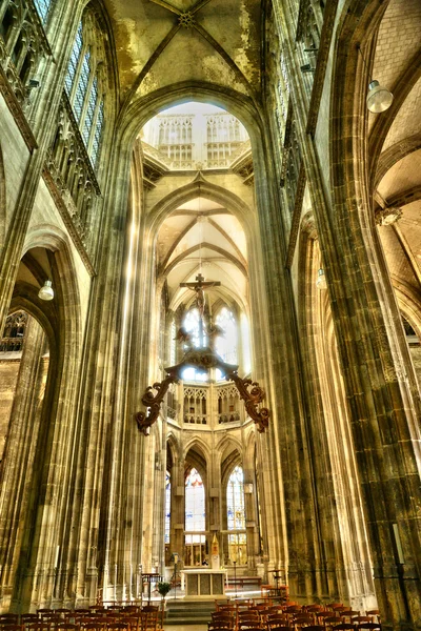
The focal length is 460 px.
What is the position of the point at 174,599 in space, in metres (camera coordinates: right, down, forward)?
(-1.16, 9.06, 14.78)

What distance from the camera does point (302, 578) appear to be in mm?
11727

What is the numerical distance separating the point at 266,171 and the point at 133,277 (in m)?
7.48

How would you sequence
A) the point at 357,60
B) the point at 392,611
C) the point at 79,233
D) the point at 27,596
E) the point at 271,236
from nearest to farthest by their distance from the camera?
the point at 392,611
the point at 357,60
the point at 27,596
the point at 79,233
the point at 271,236

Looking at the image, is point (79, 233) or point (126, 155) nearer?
point (79, 233)

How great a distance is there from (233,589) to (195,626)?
10203 millimetres

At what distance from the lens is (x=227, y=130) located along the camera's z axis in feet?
86.7

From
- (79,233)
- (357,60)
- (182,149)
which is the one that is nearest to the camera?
(357,60)

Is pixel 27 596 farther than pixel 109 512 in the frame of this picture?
No

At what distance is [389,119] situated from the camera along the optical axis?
31.2 feet

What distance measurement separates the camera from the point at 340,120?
826cm

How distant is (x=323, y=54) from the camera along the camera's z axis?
8766 millimetres

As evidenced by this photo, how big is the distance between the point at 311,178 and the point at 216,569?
40.5 feet

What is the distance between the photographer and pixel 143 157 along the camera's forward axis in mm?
23391

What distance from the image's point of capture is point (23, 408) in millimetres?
18078

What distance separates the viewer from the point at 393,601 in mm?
5832

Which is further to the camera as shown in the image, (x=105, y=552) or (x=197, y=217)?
(x=197, y=217)

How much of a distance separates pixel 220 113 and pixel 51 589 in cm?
2470

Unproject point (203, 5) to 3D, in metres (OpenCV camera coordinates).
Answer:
(-0.26, -11.97, 17.94)

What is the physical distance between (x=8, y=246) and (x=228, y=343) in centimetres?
2593

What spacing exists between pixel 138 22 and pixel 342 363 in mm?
16892

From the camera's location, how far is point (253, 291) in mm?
21953

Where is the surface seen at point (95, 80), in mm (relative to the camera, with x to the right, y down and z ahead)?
(-4128, -8426, 16641)
